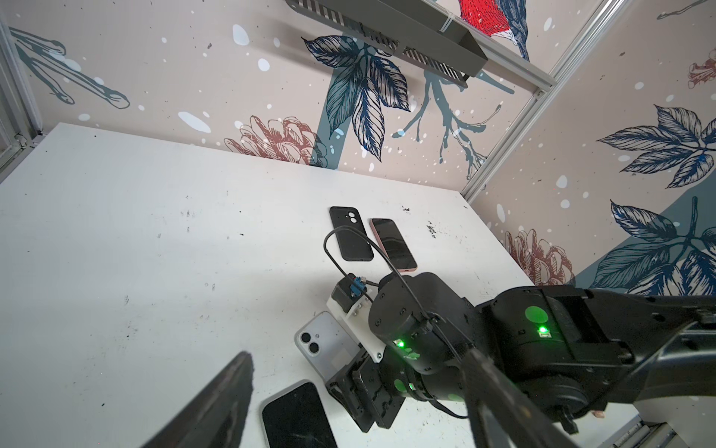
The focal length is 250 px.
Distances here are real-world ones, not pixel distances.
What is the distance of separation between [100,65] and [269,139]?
31.9 cm

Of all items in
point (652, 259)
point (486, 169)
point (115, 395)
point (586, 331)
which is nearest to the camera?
point (586, 331)

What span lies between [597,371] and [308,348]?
31.8 cm

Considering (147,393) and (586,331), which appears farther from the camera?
(147,393)

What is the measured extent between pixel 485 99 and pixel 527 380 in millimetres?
784

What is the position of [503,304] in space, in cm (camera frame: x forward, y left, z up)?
(22.8, -13.3, -7.3)

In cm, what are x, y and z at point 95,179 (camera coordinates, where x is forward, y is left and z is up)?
(42.9, 44.5, 6.1)

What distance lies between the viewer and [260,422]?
0.964 feet

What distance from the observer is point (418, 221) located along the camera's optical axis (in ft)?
2.384

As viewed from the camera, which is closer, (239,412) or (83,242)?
(239,412)

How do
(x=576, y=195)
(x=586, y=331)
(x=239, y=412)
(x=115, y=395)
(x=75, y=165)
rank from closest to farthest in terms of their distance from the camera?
(x=239, y=412), (x=586, y=331), (x=115, y=395), (x=75, y=165), (x=576, y=195)

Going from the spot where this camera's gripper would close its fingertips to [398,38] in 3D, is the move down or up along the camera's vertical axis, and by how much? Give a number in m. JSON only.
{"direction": "up", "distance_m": 0.342}

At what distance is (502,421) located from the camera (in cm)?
7.0

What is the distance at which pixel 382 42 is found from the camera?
440 millimetres

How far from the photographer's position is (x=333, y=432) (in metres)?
0.313

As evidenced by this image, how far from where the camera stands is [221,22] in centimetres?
47.9

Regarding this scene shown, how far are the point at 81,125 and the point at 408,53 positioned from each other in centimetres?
66.4

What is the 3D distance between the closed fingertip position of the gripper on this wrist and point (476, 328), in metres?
0.162

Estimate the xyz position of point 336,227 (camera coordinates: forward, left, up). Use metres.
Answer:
(0.570, 0.045, -0.018)

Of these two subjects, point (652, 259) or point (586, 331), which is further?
point (652, 259)

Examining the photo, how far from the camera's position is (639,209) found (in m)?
0.587

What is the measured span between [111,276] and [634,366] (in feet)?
1.770

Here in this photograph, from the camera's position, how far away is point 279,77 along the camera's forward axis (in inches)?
22.36

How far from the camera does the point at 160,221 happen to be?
420 millimetres

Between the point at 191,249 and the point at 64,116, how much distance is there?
39.1 centimetres

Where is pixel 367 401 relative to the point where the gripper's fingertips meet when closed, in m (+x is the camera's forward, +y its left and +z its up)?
(0.180, -0.013, -0.136)

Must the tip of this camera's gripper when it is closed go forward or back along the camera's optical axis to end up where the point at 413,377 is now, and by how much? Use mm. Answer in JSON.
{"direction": "forward", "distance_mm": 157}
